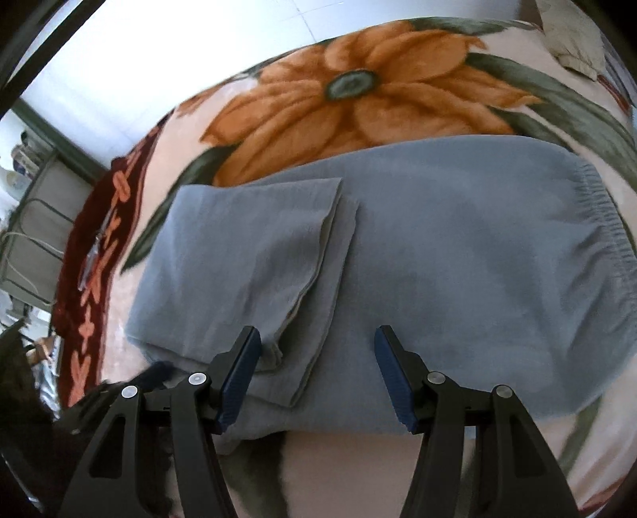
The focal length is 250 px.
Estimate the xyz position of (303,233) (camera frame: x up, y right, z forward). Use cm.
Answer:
(2.1, -1.0, 15.3)

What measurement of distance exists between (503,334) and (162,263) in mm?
267

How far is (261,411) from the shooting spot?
0.12 m

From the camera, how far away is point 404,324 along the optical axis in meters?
0.11

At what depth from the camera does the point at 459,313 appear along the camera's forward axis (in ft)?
0.34

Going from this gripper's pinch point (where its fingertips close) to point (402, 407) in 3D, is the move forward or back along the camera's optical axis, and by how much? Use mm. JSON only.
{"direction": "back", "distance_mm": 56}

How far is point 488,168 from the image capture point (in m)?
0.12

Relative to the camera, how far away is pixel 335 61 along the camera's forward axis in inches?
11.18

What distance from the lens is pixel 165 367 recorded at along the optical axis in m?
0.15

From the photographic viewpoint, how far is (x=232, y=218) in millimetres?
192

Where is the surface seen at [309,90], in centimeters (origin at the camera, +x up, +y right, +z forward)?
(25.5, -1.4, 28.7)

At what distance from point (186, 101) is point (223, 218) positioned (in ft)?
1.86

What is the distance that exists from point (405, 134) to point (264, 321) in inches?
7.64

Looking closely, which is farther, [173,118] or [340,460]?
[173,118]

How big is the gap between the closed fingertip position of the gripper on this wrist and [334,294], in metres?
0.02

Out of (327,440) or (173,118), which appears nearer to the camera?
(327,440)

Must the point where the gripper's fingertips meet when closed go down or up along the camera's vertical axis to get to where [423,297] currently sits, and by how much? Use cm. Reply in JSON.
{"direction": "up", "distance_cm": 2.1}

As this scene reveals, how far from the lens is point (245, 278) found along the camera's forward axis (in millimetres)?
161

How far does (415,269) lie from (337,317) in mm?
49

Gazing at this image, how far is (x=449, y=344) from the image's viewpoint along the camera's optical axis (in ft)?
0.33

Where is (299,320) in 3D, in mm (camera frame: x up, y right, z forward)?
(-30, -11, 136)

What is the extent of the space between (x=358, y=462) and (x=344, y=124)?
0.989 feet

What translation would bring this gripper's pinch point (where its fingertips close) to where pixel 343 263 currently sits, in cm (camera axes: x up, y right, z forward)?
(3.9, 1.3, 1.2)

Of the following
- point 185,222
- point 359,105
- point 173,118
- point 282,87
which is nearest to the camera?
point 185,222

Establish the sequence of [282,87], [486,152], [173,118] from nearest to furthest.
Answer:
[486,152], [282,87], [173,118]

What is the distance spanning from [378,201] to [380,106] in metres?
0.17

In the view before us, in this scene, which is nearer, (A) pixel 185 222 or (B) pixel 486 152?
(B) pixel 486 152
